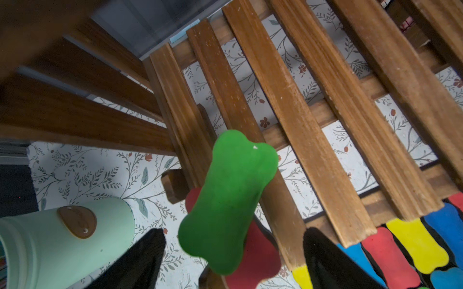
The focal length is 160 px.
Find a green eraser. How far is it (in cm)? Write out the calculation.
Location: (213, 229)
Opposite edges: (201, 190), (253, 213)
Size in pixels = √((253 − 201)² + (213 − 190)²) = 57 px
Actual size ≈ 3.1 cm
Distance from the camera = focal length × actual size / size in pixels = 160 × 3.1 / 57 = 8.7 cm
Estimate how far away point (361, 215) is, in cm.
10.8
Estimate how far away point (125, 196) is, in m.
0.316
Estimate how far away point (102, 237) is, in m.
0.242
